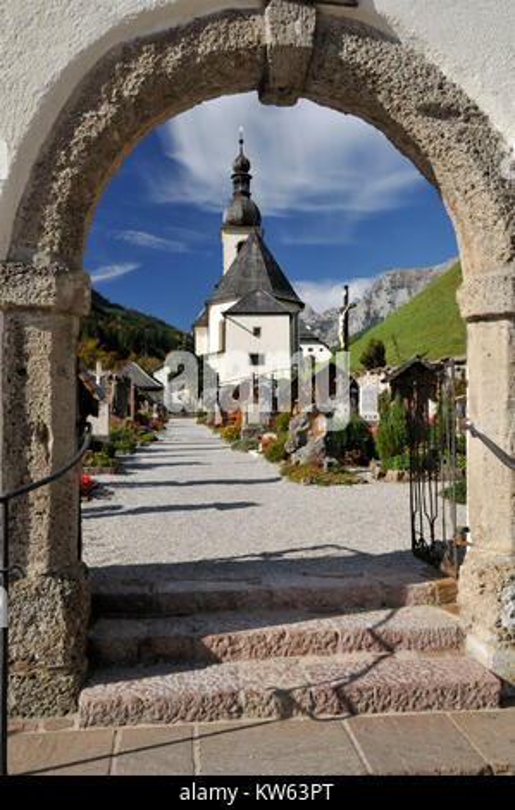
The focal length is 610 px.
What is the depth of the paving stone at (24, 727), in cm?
290.0
